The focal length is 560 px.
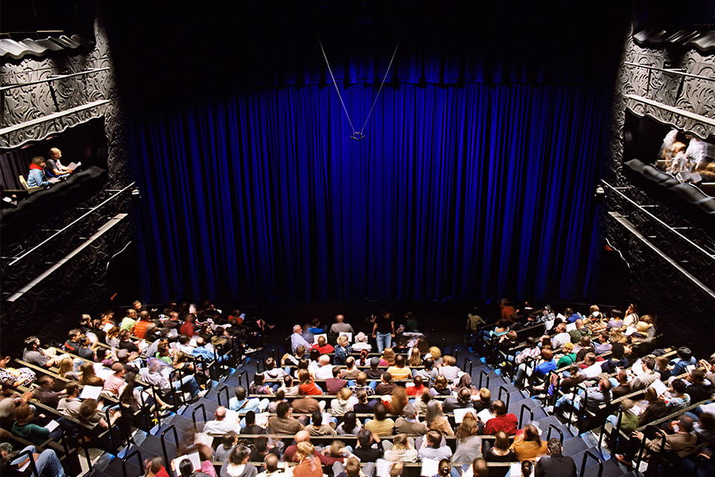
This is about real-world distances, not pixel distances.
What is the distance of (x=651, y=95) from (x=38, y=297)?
1133 centimetres

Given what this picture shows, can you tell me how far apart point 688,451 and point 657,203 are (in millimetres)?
4500

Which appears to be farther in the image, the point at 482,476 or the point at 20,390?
the point at 20,390

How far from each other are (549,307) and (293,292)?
19.9 ft

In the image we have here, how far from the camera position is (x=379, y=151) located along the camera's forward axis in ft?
43.2

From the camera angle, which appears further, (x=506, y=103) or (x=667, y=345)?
(x=506, y=103)

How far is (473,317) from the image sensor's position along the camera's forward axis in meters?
12.6

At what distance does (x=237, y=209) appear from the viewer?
13.6 m

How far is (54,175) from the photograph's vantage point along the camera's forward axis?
10703 mm

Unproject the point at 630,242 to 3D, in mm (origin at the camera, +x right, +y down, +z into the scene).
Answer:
(5441, 82, 11234)

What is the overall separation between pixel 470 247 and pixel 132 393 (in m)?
8.20

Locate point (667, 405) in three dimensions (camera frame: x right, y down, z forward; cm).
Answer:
(454, 245, 825)

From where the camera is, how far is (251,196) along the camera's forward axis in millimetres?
13562

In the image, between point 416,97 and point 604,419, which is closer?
point 604,419

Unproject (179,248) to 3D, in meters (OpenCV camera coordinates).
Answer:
(-4.39, 0.25, 13.93)

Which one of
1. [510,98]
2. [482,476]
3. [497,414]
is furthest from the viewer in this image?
[510,98]

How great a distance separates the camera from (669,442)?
24.3ft

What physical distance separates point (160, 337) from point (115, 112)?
4.94m

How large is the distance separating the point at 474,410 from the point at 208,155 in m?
8.40

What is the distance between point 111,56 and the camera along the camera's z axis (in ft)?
38.8

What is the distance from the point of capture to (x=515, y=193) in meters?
13.1

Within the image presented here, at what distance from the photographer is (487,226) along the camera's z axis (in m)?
13.5

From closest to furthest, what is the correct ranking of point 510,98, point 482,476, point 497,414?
point 482,476
point 497,414
point 510,98
